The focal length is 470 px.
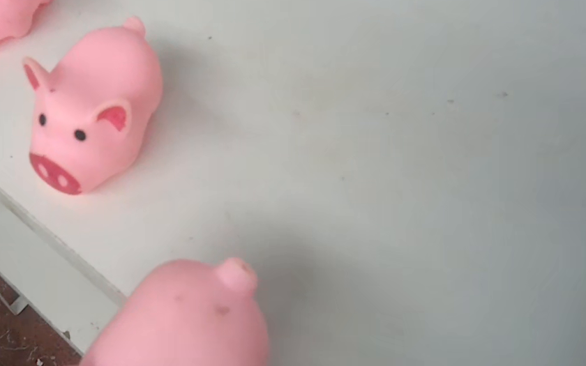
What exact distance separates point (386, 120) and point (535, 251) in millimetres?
48

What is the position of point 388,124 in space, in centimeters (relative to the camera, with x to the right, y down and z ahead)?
(2.6, -1.7, 15.9)

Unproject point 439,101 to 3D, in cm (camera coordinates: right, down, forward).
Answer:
(4.2, -2.4, 16.8)

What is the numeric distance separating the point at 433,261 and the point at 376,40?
0.254 feet

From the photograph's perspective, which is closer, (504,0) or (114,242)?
(114,242)

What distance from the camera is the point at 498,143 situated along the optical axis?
0.533ft

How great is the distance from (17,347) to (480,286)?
41.0cm

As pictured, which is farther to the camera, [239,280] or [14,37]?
[14,37]

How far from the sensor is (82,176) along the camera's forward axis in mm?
112

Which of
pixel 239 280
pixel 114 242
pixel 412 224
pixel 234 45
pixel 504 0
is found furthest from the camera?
pixel 504 0

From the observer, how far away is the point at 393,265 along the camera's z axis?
0.436ft

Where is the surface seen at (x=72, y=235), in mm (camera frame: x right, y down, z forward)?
(-58, 14, 116)

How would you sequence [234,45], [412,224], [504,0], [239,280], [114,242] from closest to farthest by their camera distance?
[239,280], [114,242], [412,224], [234,45], [504,0]

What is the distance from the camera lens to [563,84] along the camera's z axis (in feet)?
0.59

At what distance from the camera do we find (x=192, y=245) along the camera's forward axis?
12.3cm

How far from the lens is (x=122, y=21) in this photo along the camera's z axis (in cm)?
16.3

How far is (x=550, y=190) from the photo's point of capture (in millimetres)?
156

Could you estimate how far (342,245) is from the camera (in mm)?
133

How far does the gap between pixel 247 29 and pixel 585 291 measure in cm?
11.6

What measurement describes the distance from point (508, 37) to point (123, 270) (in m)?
0.15

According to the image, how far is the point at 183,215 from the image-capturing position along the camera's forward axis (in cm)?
12.7

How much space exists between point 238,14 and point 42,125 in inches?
3.55

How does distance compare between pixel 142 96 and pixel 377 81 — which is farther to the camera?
pixel 377 81
